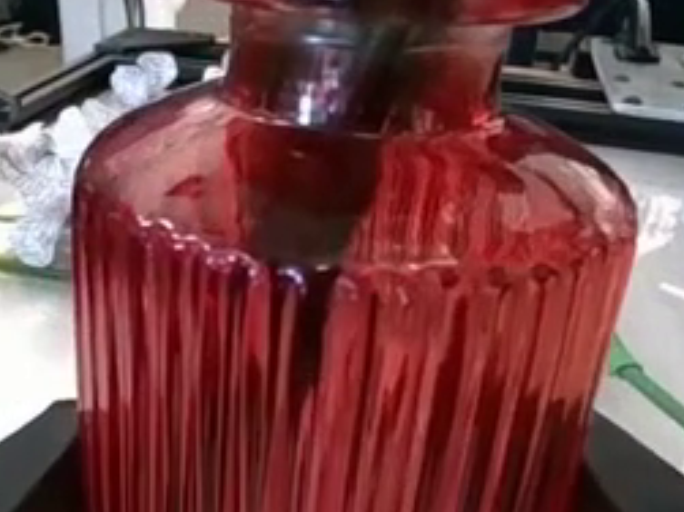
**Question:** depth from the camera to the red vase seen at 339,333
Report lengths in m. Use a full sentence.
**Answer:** The red vase seen at 339,333 appears at a camera distance of 0.069 meters.

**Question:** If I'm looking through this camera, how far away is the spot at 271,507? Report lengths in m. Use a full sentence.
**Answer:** The spot at 271,507 has a depth from the camera of 0.076 meters.

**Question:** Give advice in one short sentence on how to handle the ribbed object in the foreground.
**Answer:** Grip it gently but securely, since it looks like smooth, breakable glass.

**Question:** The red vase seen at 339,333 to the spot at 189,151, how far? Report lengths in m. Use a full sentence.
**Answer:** Going straight from the red vase seen at 339,333 to the spot at 189,151 covers 0.021 meters.

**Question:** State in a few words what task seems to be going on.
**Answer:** Possibly handling or approaching a glass vase.

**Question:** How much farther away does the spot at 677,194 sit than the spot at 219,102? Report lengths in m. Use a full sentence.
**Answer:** Seen from the camera, the spot at 677,194 lies further off than the spot at 219,102 by about 0.350 meters.

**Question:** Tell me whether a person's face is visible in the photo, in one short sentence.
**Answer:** No, there is no face visible in the photo.

